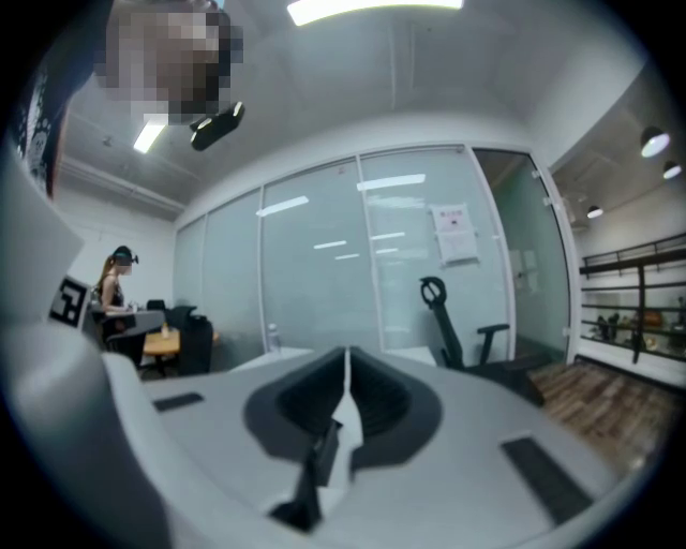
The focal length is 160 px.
Is the point at (394, 125) at less than 60 centimetres from the camera?
A: No
B: Yes
Answer:
A
Is the point at (440, 195) at less than 160 centimetres from the camera?
A: Yes
B: No
Answer:
A
Is the point at (289, 216) at less than 330 centimetres from the camera?
A: No
B: Yes
Answer:
B
